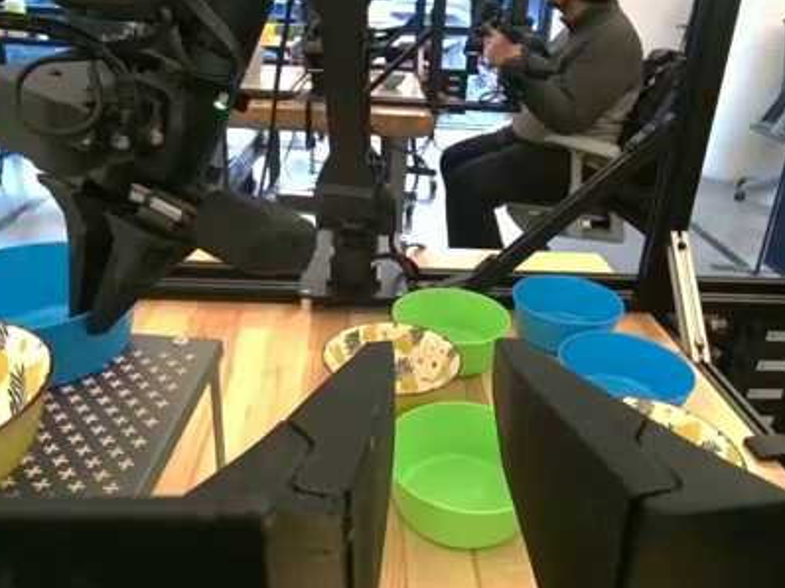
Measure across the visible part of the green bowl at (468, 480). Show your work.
True size: about 11.1 cm
Opposite edges: (433, 405), (463, 546)
Apparent size = sqrt((463 - 433)^2 + (546 - 405)^2) = 144 px
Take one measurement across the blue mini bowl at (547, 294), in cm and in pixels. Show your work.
True size: about 12.2 cm
Opposite edges: (515, 314), (622, 314)
Apparent size = 622 - 515 = 107 px
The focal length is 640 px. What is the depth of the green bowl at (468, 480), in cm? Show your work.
Distance from the camera = focal length * true size / apparent size = 640 * 11.1 / 144 = 49.3 cm
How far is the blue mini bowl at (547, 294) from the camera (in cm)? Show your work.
Distance from the camera = focal length * true size / apparent size = 640 * 12.2 / 107 = 73.0 cm
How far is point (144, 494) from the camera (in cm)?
29.7
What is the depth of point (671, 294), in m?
0.76
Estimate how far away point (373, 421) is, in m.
0.08
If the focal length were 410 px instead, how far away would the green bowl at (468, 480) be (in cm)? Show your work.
Distance from the camera = focal length * true size / apparent size = 410 * 11.1 / 144 = 31.6 cm
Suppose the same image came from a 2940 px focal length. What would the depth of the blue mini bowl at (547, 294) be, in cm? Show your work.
Distance from the camera = focal length * true size / apparent size = 2940 * 12.2 / 107 = 335.2 cm
